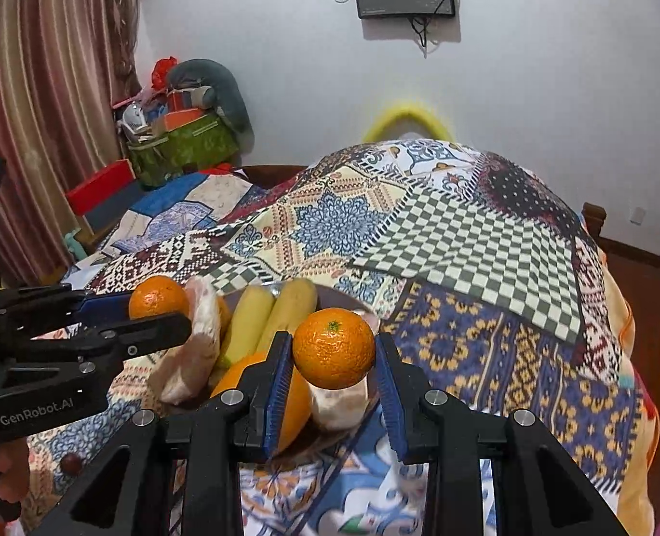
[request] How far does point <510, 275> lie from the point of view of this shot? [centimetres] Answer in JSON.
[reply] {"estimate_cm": 27}
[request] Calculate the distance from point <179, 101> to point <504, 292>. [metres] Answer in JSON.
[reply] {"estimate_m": 1.68}
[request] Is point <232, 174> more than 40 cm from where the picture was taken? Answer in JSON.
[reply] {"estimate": true}
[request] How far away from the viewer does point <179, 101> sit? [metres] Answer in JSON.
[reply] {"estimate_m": 1.27}
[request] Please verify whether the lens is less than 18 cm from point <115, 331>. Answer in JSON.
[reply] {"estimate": true}
